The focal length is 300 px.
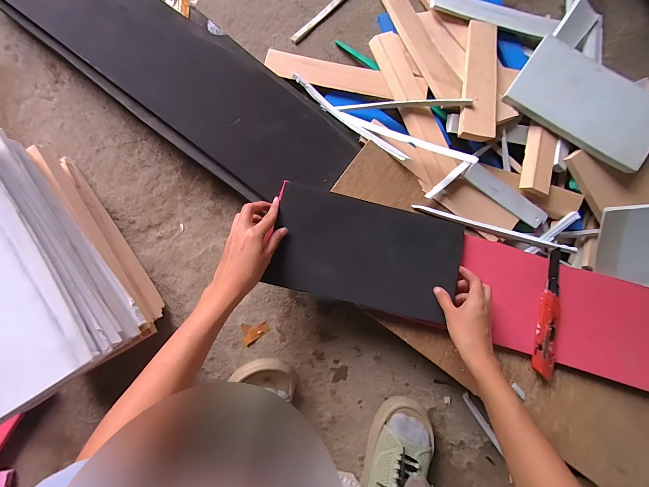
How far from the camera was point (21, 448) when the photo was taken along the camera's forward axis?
0.468 m

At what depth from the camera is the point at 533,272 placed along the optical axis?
1.612 feet

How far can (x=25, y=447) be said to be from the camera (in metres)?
0.468

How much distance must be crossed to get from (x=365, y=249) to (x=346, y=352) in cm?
19.0

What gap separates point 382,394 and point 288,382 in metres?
0.172

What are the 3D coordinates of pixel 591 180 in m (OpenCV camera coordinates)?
(0.438, -0.102, 0.498)

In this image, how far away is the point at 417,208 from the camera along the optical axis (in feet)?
1.598

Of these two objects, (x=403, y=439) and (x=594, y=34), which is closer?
(x=403, y=439)

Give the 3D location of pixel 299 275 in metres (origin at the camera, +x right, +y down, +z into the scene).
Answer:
(-0.036, 0.047, 0.441)

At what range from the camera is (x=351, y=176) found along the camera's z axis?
48.2cm

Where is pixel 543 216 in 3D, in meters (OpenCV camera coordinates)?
(0.352, -0.044, 0.488)

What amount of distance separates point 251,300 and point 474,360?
1.125 ft

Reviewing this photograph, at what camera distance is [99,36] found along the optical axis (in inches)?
18.41

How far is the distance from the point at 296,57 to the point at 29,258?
49.0 centimetres

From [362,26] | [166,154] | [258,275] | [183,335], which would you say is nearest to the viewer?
[183,335]

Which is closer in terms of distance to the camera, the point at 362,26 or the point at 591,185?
the point at 591,185

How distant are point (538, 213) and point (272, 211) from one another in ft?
1.390

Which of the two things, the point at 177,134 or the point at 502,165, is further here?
the point at 502,165

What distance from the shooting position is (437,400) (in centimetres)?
53.7

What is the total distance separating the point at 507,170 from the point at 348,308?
35.6 centimetres

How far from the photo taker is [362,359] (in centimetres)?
52.8

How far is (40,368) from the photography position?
286mm

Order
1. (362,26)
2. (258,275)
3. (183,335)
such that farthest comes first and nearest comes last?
(362,26) > (258,275) > (183,335)
